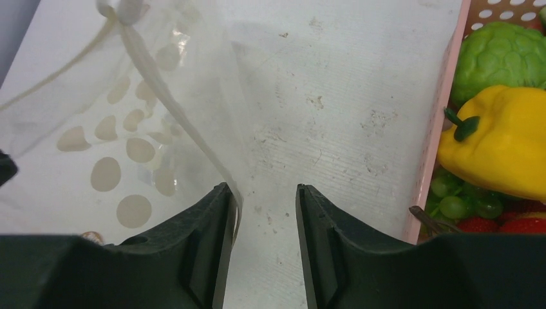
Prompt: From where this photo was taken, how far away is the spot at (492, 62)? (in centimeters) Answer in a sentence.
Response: The range from the camera to the spot at (492, 62) is 21 cm.

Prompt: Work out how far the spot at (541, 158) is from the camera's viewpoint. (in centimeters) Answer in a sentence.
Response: The spot at (541, 158) lies at roughly 16 cm from the camera.

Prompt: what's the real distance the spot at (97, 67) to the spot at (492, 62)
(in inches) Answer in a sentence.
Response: Going straight from the spot at (97, 67) to the spot at (492, 62) covers 19 in.

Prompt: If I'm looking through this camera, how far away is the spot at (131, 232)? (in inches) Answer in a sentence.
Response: The spot at (131, 232) lies at roughly 14 in from the camera.

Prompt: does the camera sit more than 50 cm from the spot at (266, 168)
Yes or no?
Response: no

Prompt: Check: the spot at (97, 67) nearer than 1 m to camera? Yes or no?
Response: yes

